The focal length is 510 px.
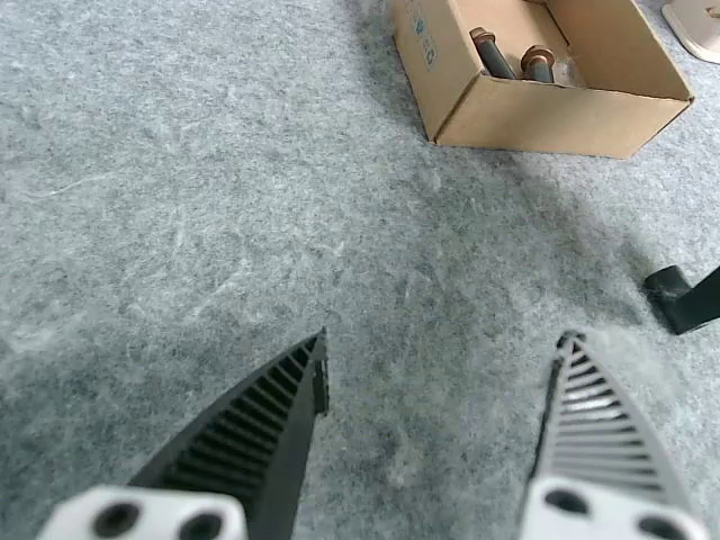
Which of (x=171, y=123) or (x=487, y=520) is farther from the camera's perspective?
(x=171, y=123)

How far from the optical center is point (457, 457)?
193mm

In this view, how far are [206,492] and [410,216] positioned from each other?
0.181m

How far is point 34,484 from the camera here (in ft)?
0.483

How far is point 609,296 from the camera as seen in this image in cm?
26.3

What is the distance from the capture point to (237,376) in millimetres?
181

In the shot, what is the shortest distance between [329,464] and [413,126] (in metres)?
0.180

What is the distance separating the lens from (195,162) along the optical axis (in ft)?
0.717

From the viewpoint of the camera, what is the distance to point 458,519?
0.181 metres

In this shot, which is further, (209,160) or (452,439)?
(209,160)

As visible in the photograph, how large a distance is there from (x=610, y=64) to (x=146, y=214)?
0.308 metres

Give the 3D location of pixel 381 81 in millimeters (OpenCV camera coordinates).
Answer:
(12, -105, 286)

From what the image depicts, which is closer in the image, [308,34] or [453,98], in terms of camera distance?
[453,98]

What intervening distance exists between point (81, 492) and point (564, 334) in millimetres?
203

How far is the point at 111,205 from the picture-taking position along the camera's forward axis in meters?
0.197

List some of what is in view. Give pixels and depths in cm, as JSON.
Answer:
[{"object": "box", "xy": [540, 113], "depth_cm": 26.7}]

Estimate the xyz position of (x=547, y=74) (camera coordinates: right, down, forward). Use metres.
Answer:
(0.114, -0.118, 0.313)

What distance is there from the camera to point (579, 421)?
0.093 m
